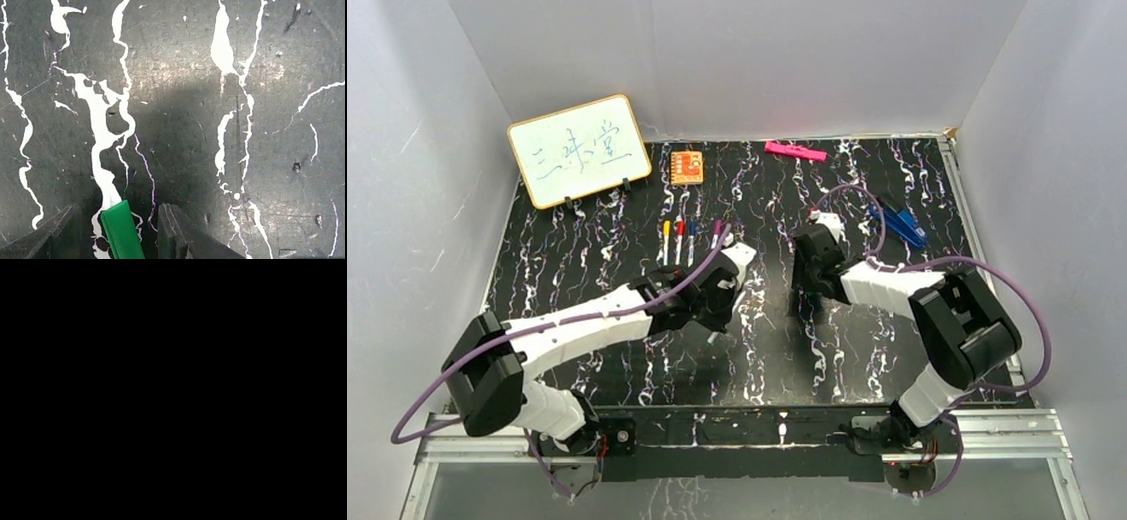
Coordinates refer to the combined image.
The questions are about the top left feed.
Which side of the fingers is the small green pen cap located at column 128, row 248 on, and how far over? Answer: 4 millimeters to the right
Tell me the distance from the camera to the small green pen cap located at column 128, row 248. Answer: 147 millimeters
